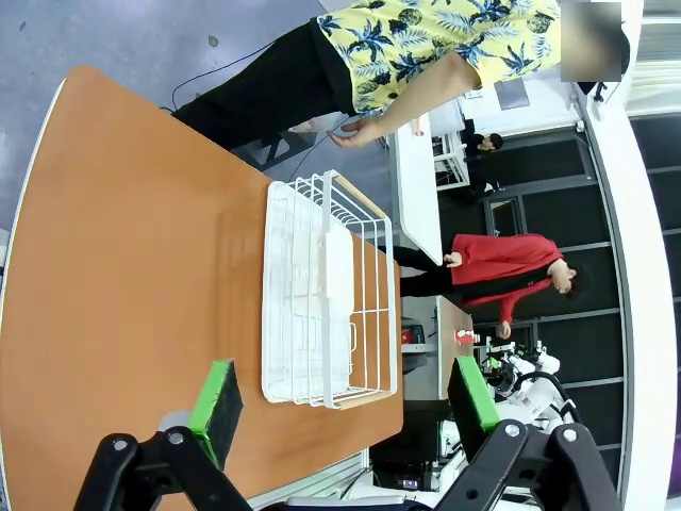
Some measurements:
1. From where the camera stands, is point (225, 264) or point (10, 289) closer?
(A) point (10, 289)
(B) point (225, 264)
(A)
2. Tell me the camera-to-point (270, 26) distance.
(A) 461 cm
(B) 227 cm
(B)
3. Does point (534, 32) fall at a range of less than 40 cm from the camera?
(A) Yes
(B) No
(B)
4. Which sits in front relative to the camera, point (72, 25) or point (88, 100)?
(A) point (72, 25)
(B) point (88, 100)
(B)
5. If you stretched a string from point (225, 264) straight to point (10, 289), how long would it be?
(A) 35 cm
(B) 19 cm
(A)
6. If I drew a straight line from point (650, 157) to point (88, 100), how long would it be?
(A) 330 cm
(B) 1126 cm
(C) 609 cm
(C)
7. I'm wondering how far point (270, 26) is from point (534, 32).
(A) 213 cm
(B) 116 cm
(A)
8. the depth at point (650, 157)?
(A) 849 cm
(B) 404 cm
(B)
